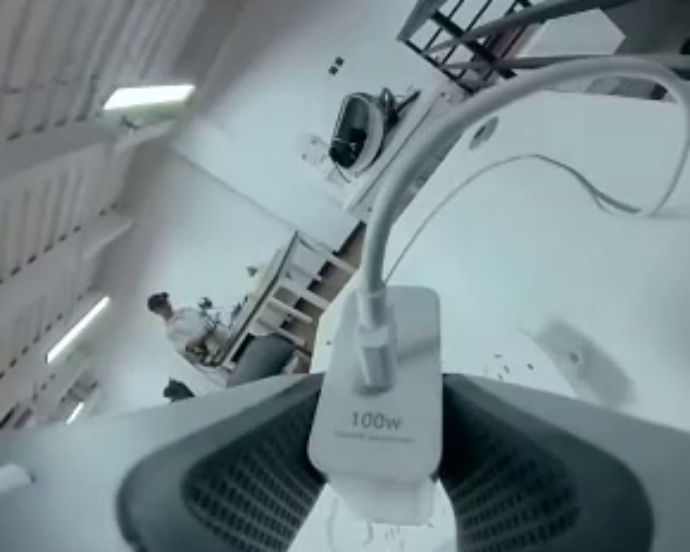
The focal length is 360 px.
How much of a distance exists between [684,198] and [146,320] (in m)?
6.130

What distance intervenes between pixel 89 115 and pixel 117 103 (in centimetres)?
96.3

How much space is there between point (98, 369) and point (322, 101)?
19.909ft

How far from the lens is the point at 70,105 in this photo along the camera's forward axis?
2.372 meters

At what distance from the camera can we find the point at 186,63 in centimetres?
341.0

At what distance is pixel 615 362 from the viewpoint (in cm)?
17.3

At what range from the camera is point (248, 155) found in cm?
390.3

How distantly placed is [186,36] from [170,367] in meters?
4.925

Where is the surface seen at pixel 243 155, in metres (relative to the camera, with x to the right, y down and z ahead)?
(-1.178, -1.333, 3.907)

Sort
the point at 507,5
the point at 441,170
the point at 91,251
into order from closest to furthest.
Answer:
the point at 441,170
the point at 507,5
the point at 91,251

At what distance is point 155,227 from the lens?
4.488 metres

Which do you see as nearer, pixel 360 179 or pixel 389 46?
pixel 360 179

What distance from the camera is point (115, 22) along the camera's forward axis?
2.148 m

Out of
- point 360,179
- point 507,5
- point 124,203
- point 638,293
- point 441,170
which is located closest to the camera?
point 638,293

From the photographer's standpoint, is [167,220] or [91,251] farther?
[167,220]

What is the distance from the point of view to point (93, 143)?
8.369ft

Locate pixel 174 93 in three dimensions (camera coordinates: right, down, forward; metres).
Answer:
(-1.517, -1.503, 2.739)

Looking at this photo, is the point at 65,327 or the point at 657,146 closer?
the point at 657,146

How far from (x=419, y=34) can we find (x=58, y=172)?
3.487m

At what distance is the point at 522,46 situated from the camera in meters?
2.069

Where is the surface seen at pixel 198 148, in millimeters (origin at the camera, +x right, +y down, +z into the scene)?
(-1725, -1411, 3885)

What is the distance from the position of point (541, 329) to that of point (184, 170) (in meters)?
4.536

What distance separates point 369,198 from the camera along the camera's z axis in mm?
1285
